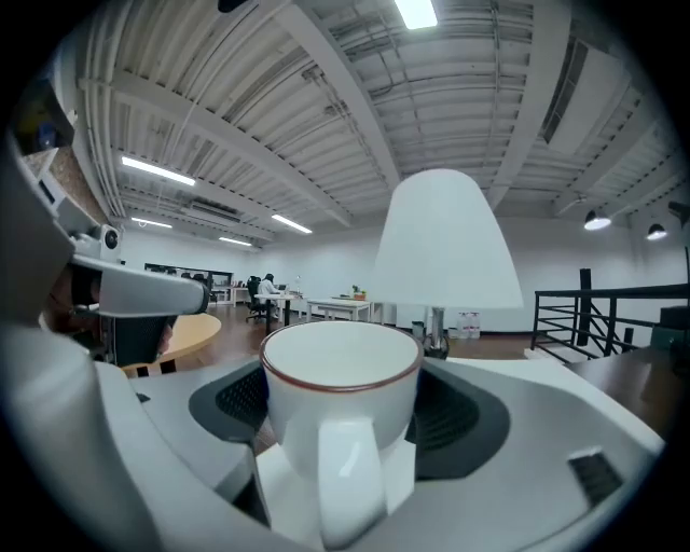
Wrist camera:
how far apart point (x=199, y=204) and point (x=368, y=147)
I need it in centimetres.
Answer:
398.2 centimetres.
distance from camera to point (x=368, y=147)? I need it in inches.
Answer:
78.5 inches.
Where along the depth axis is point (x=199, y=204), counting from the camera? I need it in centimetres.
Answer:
301.5 centimetres.
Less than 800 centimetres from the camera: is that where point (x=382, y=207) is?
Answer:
Yes.
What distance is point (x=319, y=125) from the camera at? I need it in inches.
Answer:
64.2 inches.
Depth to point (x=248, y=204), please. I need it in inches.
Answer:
135.3 inches.
